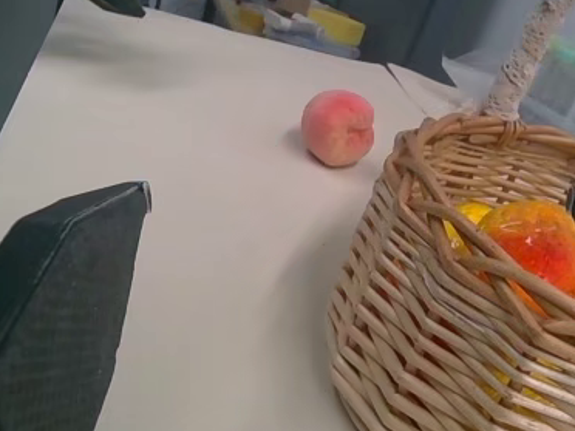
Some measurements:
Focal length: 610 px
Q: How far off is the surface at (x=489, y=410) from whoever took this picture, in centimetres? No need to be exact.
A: Somewhere near 19 centimetres.
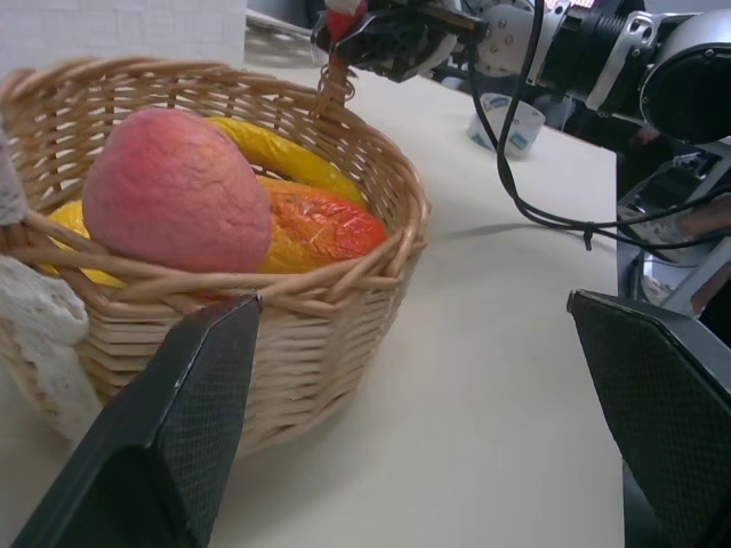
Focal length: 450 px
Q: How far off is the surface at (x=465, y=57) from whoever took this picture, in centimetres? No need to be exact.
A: Somewhere near 34 centimetres.
